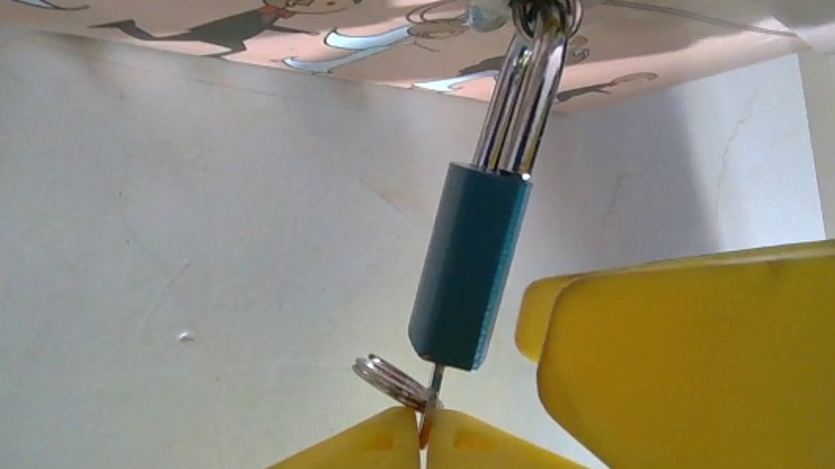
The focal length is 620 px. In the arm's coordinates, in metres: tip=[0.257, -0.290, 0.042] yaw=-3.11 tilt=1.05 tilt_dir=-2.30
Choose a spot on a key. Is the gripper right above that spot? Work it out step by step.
Key: pixel (429, 421)
Going straight down, the gripper lands at: (310, 432)
Offset right in the picture ≈ -0.006 m (as if seen from straight overhead; perspective puts the point's pixel right of the landing spot)
Offset up in the picture ≈ 0.004 m
Picture right, in the arm's axes = (cos(yaw), sin(yaw)) = (cos(-3.11), sin(-3.11)) = (-1.000, -0.032)
Picture up, in the arm's axes = (-sin(yaw), cos(yaw)) = (0.032, -1.000)
Move = offset right * picture right + offset up * picture up = -0.006 * (-1.000, -0.032) + 0.004 * (0.032, -1.000) = (0.006, -0.004) m
New position = tip + move = (0.257, -0.290) + (0.006, -0.004) = (0.263, -0.294) m
Distance to move = sqrt(0.006^2 + (-0.004)^2) = 0.007 m
Lined up (within 0.02 m)? 0.007 < 0.02, so yes
